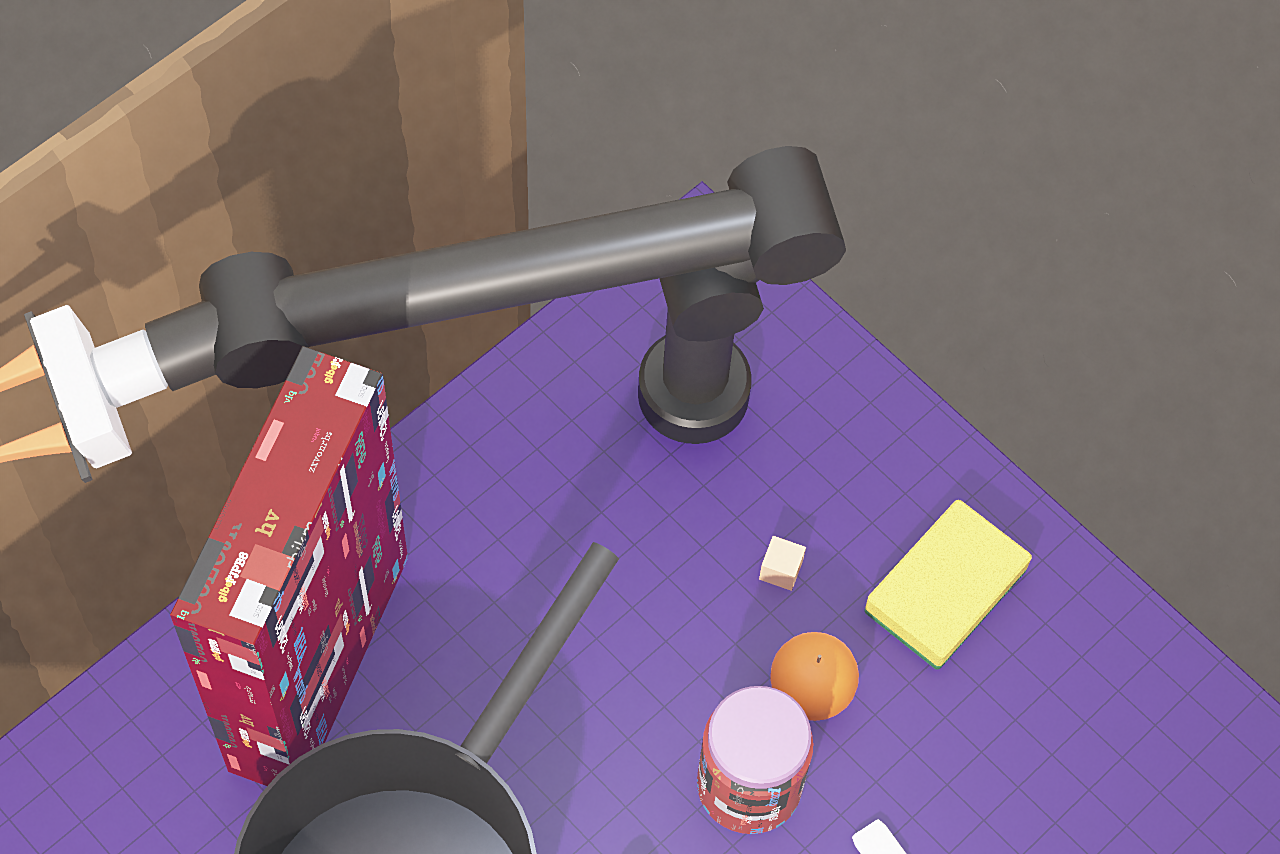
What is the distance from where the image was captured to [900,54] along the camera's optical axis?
9.540ft

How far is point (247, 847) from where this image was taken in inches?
64.30

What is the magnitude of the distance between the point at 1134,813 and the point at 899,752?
17.2 cm

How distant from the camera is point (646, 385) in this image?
1864 millimetres

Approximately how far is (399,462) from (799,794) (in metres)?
0.403

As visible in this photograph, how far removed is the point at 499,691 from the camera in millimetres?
1659

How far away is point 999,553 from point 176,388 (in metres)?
0.609

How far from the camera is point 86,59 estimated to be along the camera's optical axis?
2.871 metres

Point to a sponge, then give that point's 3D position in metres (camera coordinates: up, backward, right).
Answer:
(947,584), at (-0.116, -1.806, 0.226)

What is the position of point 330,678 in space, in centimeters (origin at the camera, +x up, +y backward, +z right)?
(-17.5, -171.4, -21.6)

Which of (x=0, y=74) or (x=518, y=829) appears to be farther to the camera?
(x=0, y=74)

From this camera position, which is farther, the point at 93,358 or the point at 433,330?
the point at 433,330

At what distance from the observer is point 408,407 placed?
2.476 m

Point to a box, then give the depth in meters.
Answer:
(296, 568), 1.522 meters

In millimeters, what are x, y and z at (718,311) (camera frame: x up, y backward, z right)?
(80, -1712, 55)

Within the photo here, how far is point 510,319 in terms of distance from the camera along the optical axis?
8.228 feet

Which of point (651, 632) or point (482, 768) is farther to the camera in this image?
point (651, 632)

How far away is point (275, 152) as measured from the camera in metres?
1.938

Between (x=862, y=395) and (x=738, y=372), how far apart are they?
104mm
